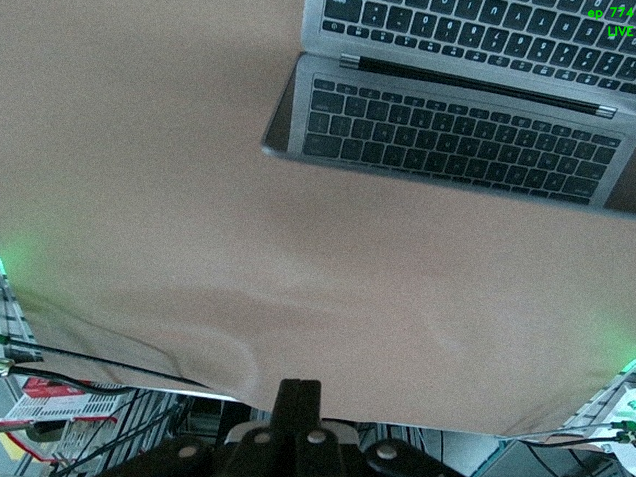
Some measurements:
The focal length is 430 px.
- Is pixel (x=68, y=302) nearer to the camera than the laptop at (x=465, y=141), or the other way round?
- The laptop at (x=465, y=141), it seems.
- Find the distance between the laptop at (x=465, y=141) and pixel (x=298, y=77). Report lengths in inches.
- Roughly 5.9 inches in a straight line.
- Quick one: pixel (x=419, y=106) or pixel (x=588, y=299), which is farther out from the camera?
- Pixel (x=588, y=299) is the farther one.
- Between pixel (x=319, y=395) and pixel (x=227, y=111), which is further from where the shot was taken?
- Pixel (x=227, y=111) is further.
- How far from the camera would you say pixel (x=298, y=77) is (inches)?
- The depth is 13.3 inches.
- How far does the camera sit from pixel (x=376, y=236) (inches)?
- I'd say 17.7 inches.
